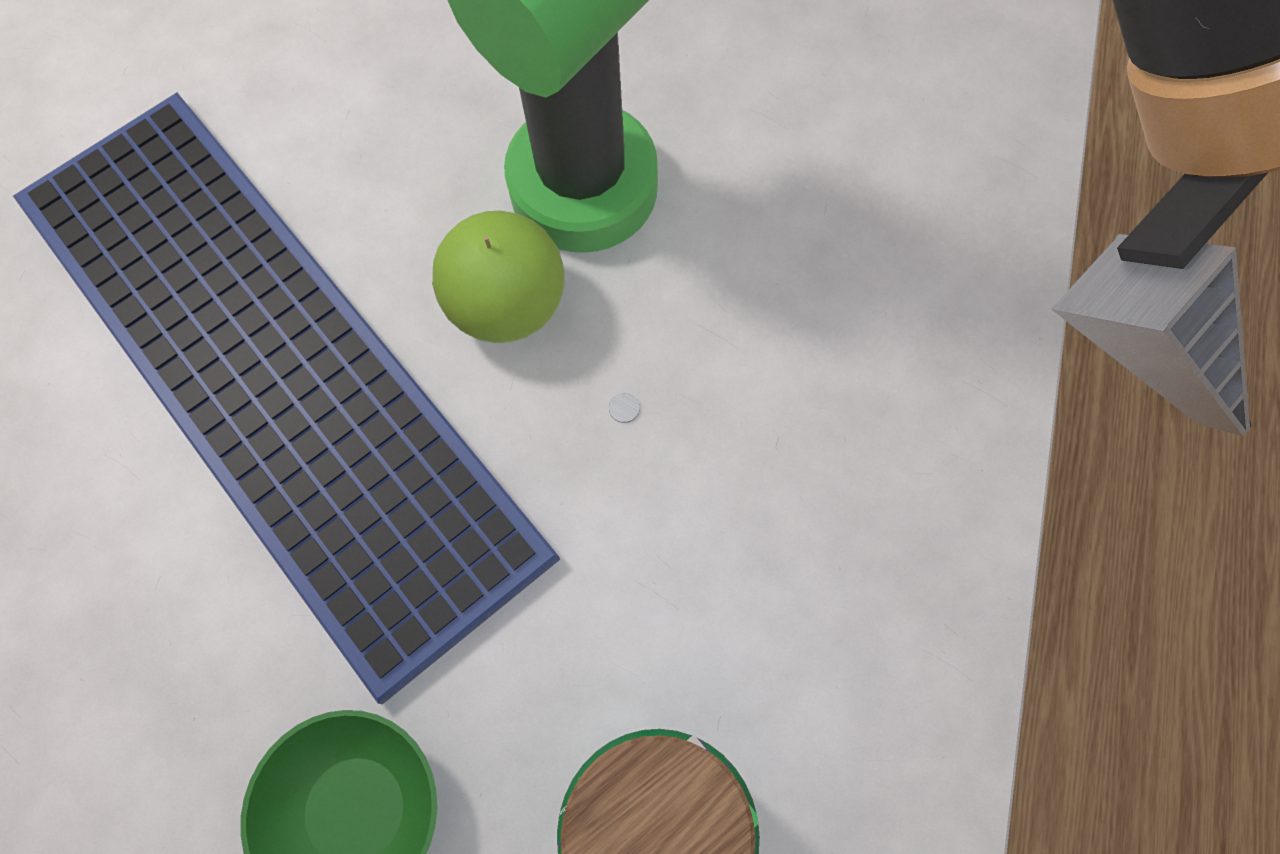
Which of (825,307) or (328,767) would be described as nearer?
(328,767)

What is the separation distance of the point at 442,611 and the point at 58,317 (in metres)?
0.335

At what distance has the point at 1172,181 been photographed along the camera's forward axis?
1.595 meters

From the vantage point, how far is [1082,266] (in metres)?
1.547

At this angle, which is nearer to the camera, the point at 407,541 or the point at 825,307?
the point at 407,541

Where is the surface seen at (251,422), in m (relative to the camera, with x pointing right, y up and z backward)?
(-0.239, 0.003, -0.601)

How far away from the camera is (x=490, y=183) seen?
67.4 cm

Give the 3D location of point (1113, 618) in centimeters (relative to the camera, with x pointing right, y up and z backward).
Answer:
(66.0, -26.7, -136.5)

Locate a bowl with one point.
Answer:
(341, 790)

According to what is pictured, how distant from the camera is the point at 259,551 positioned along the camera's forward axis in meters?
0.592

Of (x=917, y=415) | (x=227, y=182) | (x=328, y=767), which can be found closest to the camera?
(x=328, y=767)

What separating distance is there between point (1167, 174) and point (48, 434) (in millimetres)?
1632

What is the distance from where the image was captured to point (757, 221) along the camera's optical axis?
66.1 cm

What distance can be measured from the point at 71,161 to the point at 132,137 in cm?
4.4

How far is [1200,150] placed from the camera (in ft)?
0.933

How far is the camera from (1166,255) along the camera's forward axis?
28.1cm

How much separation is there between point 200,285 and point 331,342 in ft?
0.321

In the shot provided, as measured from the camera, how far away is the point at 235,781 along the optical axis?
0.548 m
